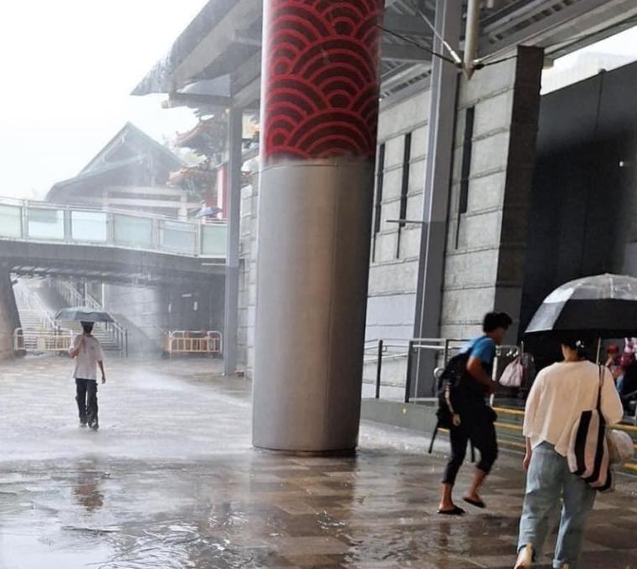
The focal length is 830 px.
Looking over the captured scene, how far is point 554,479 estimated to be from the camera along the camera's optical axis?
422 cm

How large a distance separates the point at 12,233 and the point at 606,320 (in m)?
25.0

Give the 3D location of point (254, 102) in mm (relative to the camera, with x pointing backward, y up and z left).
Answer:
(-23602, 5185, 1835)

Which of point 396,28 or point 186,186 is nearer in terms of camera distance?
point 396,28

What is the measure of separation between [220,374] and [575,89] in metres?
14.1

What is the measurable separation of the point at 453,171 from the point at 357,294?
19.6 ft

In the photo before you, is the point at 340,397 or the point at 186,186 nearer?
the point at 340,397

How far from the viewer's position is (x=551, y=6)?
1671 cm

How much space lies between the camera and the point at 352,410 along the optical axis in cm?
884

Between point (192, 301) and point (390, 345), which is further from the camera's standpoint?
point (192, 301)

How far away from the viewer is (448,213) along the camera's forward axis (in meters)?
14.1

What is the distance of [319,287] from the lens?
8.53 meters

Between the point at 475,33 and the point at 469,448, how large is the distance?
4.82m

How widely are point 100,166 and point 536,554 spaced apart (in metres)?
40.9

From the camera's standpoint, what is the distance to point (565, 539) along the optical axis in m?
4.27

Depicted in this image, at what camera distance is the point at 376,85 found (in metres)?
8.73

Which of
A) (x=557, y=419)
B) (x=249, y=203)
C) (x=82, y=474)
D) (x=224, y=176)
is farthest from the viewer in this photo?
(x=224, y=176)

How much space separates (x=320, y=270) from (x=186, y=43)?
13376 millimetres

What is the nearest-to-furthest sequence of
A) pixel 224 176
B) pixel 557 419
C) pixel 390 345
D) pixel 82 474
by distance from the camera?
pixel 557 419 < pixel 82 474 < pixel 390 345 < pixel 224 176

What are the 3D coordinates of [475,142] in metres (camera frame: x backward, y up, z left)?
(-13.53, 2.32, -2.58)

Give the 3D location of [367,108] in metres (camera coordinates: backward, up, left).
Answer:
(-8.63, 1.84, -0.52)

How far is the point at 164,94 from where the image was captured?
922 inches

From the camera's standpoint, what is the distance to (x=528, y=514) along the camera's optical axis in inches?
166
